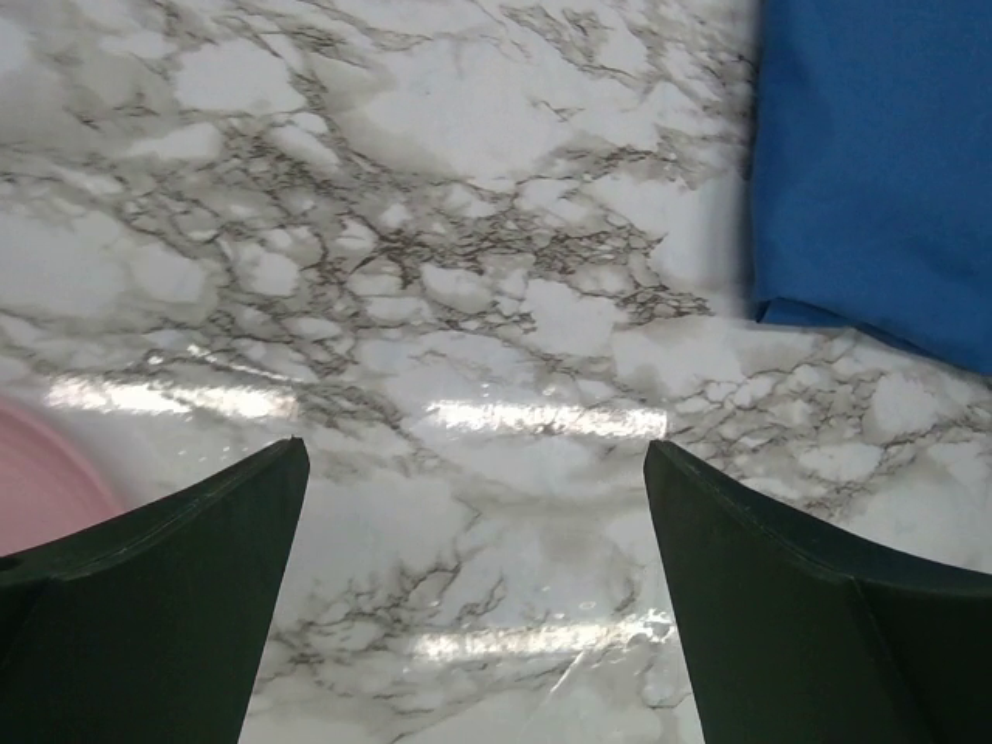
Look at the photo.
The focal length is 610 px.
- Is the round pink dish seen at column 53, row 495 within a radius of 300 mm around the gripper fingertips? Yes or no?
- yes
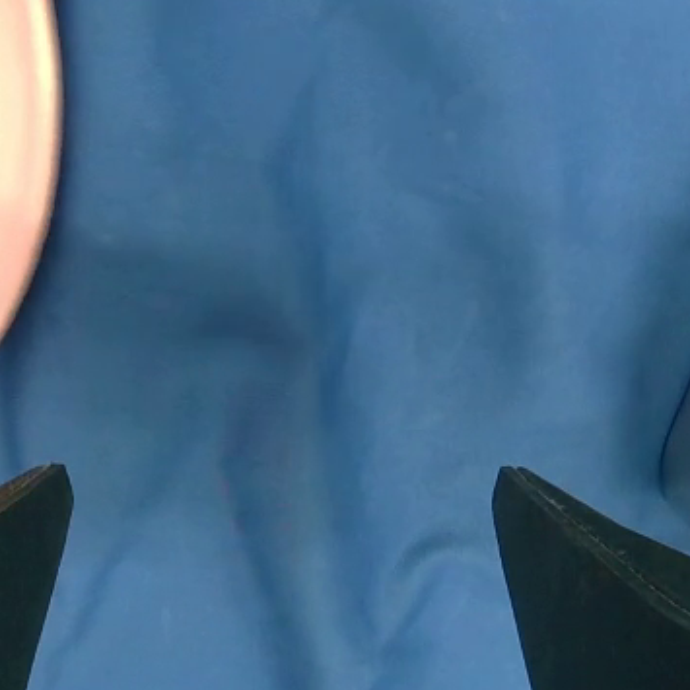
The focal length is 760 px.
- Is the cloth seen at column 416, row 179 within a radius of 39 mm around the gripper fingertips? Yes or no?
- no
